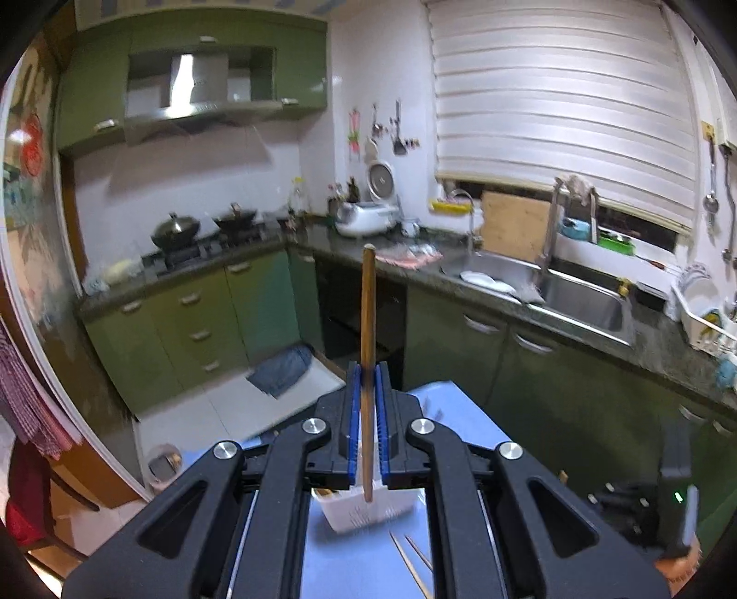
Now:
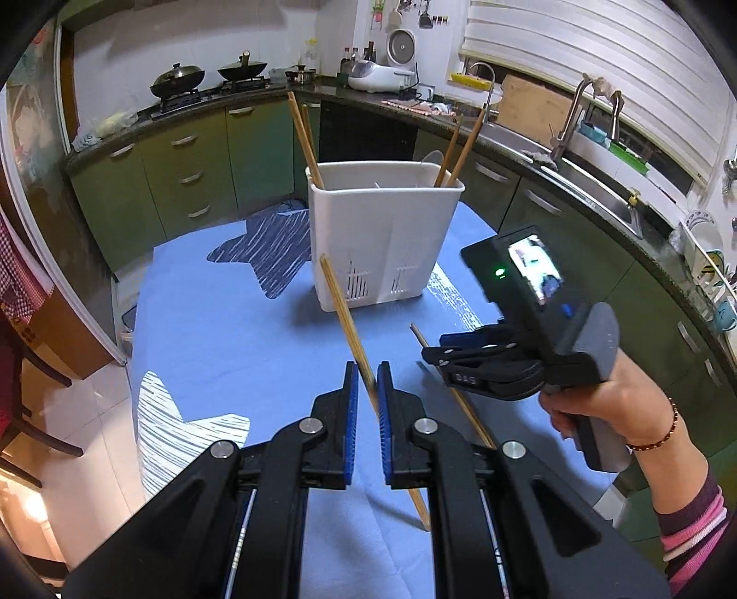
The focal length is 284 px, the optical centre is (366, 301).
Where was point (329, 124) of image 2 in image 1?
[324, 279]
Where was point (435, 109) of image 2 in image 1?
[421, 254]
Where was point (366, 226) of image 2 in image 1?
[354, 503]
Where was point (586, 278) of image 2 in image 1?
[584, 401]
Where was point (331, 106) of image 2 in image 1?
[324, 262]
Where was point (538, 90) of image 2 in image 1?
[515, 201]
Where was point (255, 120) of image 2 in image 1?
[254, 275]
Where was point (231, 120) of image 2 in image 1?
[231, 277]
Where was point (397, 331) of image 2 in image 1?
[393, 541]
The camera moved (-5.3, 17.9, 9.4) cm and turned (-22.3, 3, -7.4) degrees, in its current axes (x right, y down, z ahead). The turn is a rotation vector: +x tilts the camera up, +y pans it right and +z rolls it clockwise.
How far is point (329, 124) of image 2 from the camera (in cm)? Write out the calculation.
Match in image 1: (324, 279)
Lens distortion: too large to triangulate
Depth by eye ≈ 117.4 cm
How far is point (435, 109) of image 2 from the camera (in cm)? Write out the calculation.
Match in image 1: (421, 254)
Lens distortion: too large to triangulate
Depth by eye ≈ 95.3 cm
